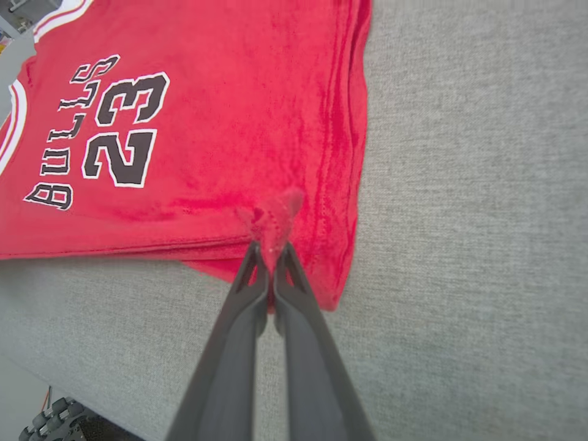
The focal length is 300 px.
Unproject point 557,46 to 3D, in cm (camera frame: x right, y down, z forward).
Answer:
(11.6, -7.6, 13.8)

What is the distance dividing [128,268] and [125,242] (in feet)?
0.085

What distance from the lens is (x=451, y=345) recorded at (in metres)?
0.131

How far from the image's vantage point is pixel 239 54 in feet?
0.647

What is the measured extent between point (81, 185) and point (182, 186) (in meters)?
0.113

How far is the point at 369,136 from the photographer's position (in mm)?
158

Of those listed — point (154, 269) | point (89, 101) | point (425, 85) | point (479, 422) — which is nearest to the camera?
point (479, 422)

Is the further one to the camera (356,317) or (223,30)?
(223,30)

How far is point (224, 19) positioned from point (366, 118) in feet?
0.453

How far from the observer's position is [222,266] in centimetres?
16.8

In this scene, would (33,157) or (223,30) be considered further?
(33,157)

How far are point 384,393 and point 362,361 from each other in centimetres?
1.5

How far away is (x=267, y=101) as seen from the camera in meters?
0.181

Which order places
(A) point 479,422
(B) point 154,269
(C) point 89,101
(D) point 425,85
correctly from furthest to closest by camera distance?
(C) point 89,101 → (B) point 154,269 → (D) point 425,85 → (A) point 479,422

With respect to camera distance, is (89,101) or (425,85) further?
(89,101)

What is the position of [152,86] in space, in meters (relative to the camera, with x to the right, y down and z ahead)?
(-0.111, -0.105, 0.222)

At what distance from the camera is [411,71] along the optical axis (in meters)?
0.157

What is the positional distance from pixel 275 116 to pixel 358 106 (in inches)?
1.86

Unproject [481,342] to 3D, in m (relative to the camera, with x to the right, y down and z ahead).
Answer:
(0.075, 0.049, 0.128)

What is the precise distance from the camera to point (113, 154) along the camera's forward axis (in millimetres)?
223

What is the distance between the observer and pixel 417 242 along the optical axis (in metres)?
0.142

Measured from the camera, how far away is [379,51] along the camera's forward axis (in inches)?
6.55

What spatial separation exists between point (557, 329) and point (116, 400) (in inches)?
9.79
